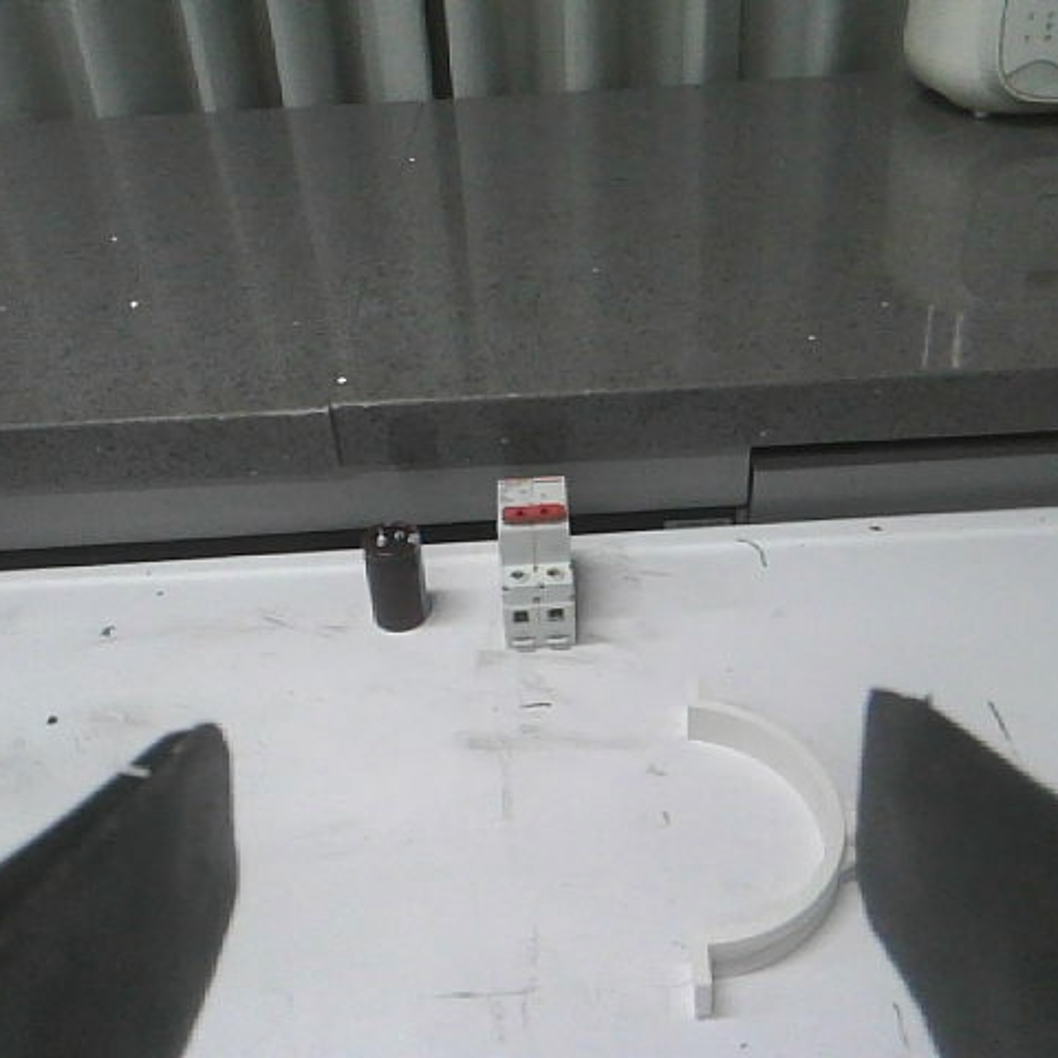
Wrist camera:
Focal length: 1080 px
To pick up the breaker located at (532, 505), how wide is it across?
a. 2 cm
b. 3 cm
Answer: b. 3 cm
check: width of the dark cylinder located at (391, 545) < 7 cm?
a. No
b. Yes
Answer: b. Yes
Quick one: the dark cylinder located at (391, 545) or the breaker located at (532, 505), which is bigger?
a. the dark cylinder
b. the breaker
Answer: b. the breaker
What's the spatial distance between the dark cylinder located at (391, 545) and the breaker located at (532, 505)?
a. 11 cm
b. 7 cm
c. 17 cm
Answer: b. 7 cm
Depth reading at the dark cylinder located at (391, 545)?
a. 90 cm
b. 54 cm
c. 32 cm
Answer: b. 54 cm
